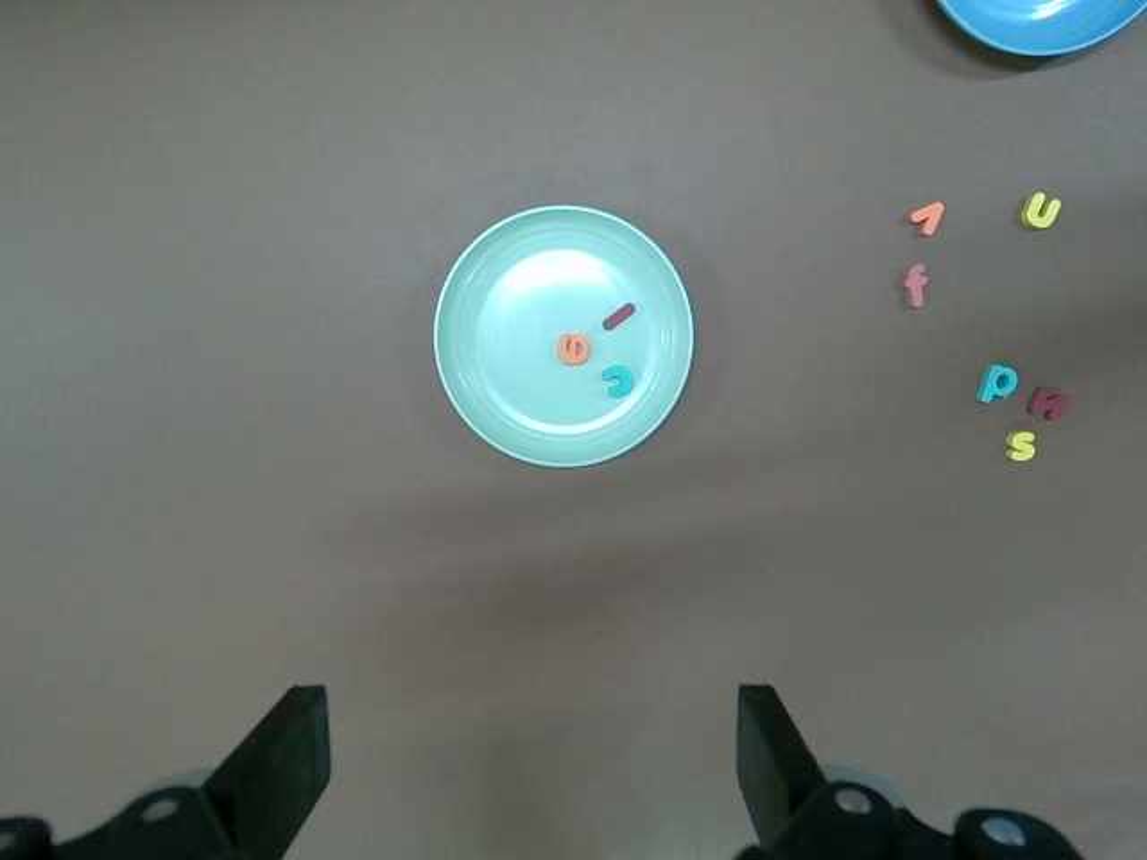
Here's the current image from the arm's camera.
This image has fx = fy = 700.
true width of the round pale mint-green plate located at <543, 278>:
7.8 inches.
